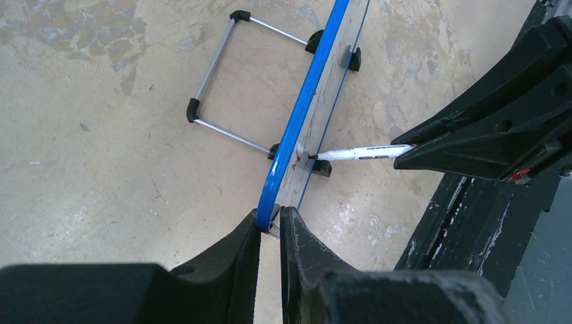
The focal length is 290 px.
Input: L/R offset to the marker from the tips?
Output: Right: 3.4 inches.
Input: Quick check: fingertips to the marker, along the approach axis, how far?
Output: Around 3.1 inches.
